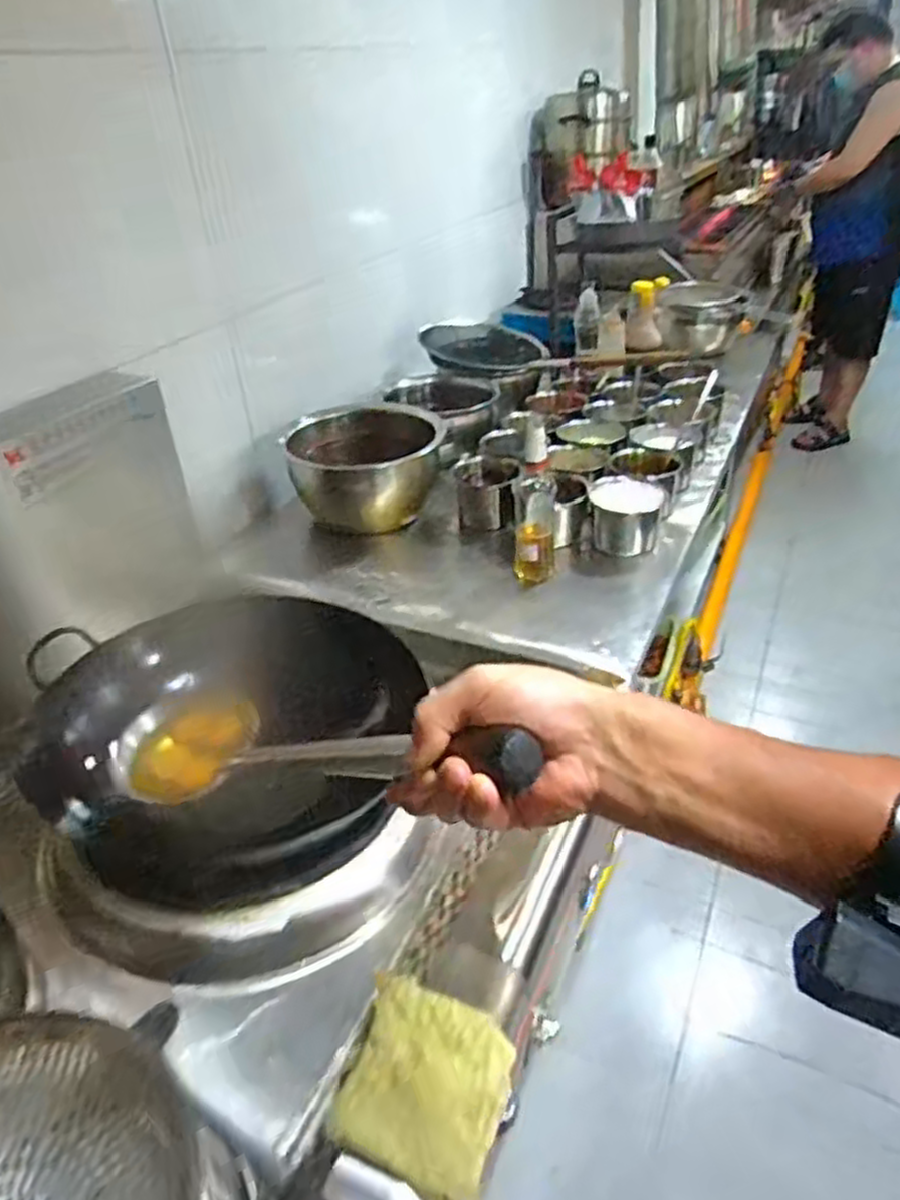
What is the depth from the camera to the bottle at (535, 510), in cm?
120.7
